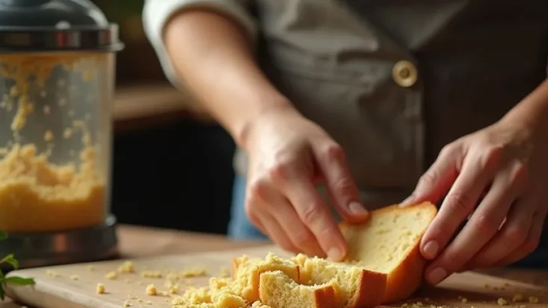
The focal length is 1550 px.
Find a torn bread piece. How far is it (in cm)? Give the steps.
Pixel: (295, 297)
Edges: (258, 286), (337, 307)
Span in the image = √((337 - 258)² + (307 - 286)²) = 82 px
Actual span ≈ 6.7 cm
Depth = focal length × actual span / span in the image = 1550 × 6.7 / 82 = 126.6 cm
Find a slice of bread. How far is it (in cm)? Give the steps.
Pixel: (391, 246)
Edges: (388, 302), (394, 206)
Span in the image = √((394 - 388)² + (302 - 206)²) = 96 px
Actual span ≈ 8.7 cm
Depth = focal length × actual span / span in the image = 1550 × 8.7 / 96 = 140.5 cm
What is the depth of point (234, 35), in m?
1.610
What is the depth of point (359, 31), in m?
1.579
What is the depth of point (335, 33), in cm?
160.3
